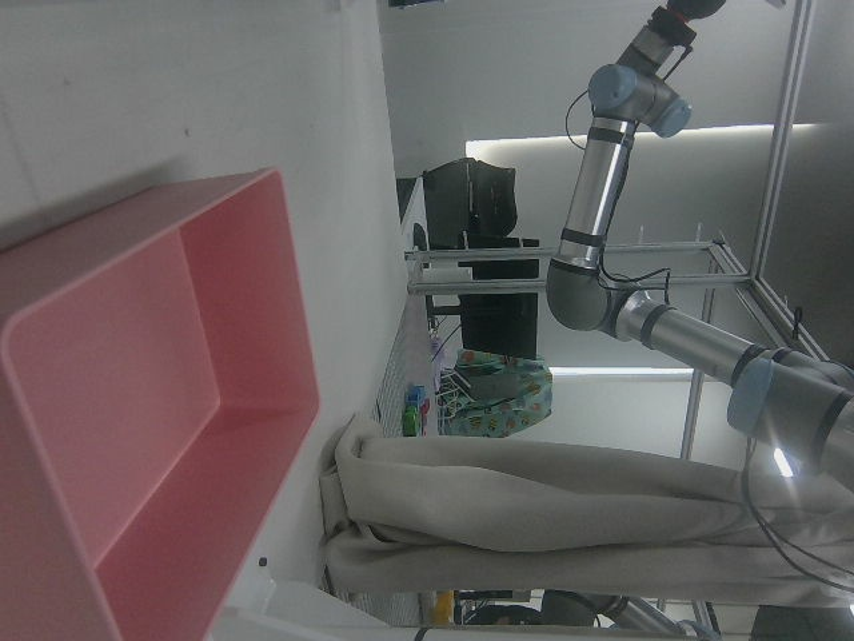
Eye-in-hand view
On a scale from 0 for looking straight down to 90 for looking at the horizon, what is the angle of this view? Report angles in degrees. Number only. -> 82
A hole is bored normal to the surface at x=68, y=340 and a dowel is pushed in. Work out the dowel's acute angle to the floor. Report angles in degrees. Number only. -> 89
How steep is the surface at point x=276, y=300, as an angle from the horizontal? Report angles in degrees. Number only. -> 89
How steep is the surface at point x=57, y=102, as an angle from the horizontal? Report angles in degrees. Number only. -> 0
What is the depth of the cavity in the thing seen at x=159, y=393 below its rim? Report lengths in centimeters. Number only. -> 9.9
